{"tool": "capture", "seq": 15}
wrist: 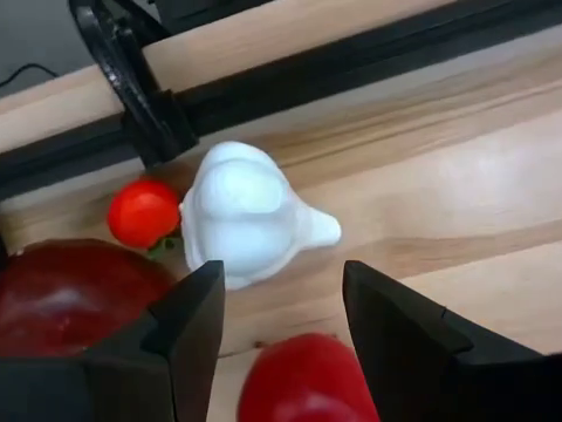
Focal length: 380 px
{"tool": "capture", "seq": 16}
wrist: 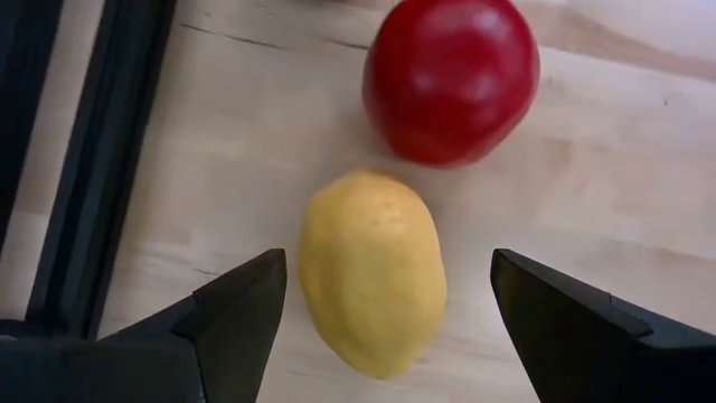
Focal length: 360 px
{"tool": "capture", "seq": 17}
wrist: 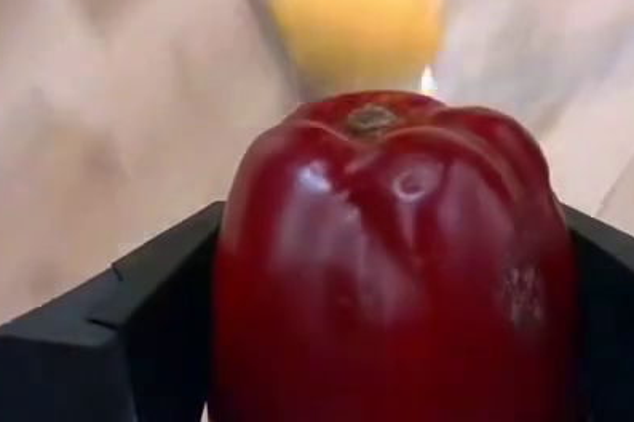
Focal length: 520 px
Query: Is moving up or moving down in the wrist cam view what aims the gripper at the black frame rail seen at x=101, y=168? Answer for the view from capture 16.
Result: up
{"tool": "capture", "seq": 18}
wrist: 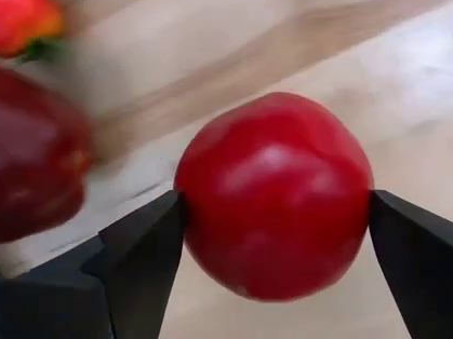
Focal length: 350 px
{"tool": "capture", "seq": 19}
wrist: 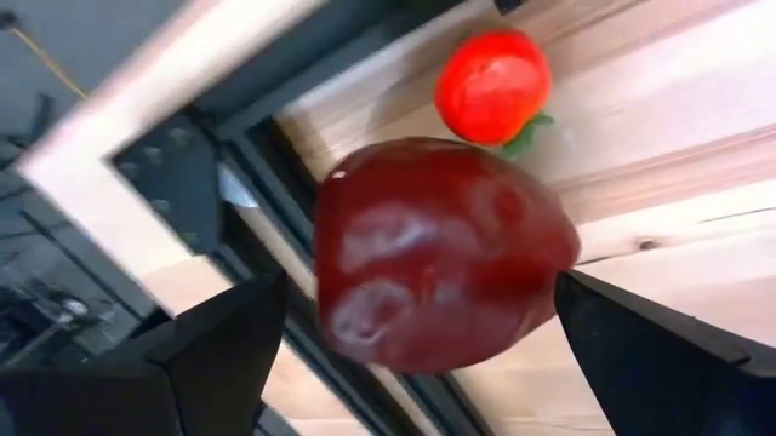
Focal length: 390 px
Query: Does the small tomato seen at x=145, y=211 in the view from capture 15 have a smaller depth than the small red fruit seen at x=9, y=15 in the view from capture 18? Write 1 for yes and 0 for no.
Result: 0
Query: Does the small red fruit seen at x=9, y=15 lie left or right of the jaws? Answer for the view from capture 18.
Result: left
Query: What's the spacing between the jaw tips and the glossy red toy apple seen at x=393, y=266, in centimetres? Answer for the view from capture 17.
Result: 4.2
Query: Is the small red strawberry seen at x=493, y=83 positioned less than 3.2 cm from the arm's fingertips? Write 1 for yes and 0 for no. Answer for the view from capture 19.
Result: 0
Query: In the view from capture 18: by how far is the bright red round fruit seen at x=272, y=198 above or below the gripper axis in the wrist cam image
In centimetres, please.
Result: up: 1.0
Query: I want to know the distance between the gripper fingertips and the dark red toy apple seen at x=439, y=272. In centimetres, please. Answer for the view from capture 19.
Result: 1.0
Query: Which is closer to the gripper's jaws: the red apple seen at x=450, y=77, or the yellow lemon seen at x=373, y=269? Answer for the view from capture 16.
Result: yellow lemon
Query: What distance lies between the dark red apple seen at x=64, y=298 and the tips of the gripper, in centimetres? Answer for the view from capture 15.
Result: 8.6
